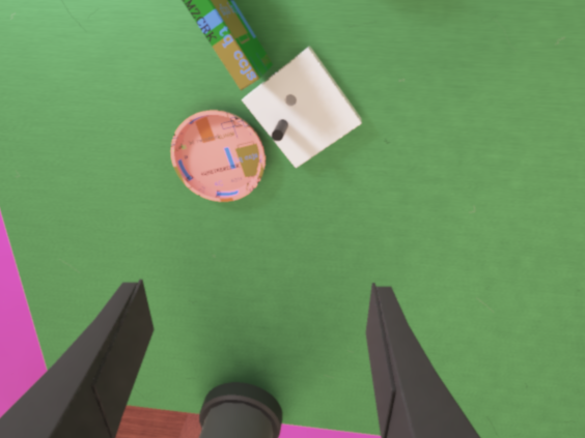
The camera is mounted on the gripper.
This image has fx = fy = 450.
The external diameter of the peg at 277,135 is 0.9 centimetres.
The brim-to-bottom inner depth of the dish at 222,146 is 0.9 centimetres.
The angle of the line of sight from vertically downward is 29°.
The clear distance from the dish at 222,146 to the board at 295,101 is 0.8 centimetres.
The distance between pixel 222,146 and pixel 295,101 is 7.0 centimetres.
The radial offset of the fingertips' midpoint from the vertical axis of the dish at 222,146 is 9.7 centimetres.
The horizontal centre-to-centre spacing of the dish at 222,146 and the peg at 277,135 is 6.0 centimetres.
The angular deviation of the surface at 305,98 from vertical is 90°.
